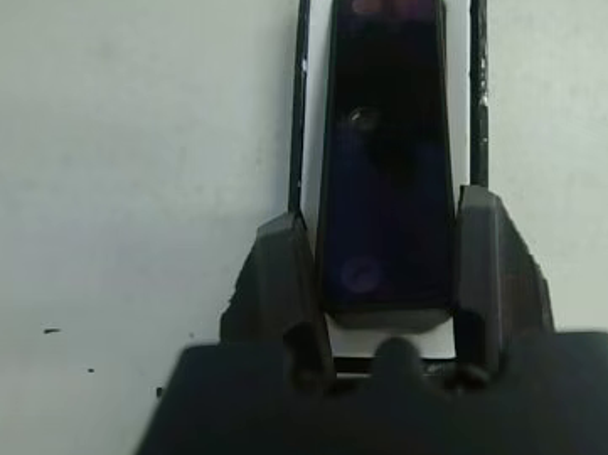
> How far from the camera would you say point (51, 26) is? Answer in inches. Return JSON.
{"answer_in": 6.4}
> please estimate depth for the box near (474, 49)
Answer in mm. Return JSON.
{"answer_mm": 126}
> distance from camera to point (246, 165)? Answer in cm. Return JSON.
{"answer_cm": 15.1}
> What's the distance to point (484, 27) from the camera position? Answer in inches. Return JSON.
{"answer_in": 5.0}
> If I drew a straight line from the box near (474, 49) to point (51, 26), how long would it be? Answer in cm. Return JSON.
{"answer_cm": 12.1}
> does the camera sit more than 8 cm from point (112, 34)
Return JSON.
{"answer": true}
